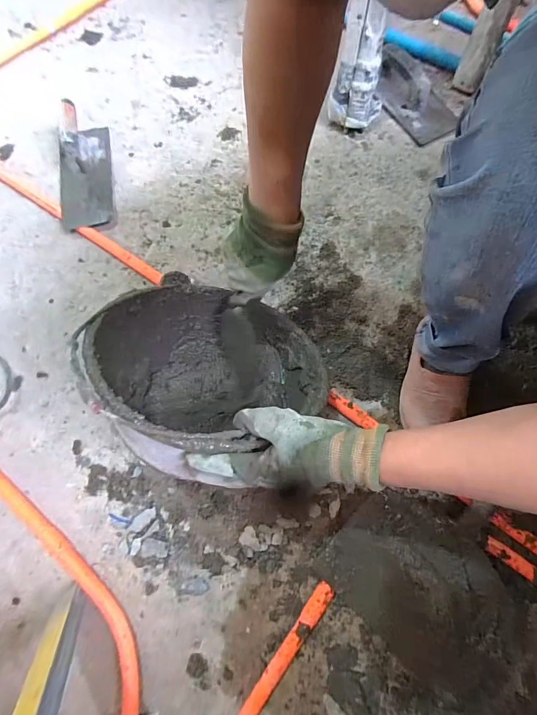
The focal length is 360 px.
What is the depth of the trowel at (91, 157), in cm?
72.4
